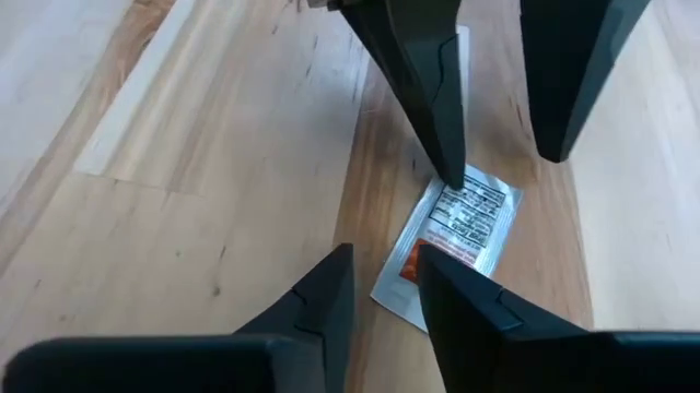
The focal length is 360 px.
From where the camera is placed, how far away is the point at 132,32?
119 mm

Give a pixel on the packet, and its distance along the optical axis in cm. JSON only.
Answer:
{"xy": [459, 236], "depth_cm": 11.1}

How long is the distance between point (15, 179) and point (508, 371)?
0.125 metres

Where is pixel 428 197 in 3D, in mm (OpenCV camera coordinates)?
(23, 0, 115)

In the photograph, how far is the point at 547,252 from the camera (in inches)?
4.48

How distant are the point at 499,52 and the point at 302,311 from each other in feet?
0.438

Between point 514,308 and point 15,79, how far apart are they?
0.148 m

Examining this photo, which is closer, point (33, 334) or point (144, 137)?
point (33, 334)

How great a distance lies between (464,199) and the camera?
0.117 metres

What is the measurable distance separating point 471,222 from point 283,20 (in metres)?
0.101

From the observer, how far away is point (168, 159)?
0.104m

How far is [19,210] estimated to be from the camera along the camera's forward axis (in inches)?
3.55

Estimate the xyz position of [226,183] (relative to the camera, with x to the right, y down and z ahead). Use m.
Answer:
(-0.038, -0.004, 0.104)

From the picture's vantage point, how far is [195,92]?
0.114 meters

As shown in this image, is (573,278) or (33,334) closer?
(33,334)

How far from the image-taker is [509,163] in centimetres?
12.5

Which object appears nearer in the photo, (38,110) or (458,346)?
(458,346)

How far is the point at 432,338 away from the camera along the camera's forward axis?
9.1cm
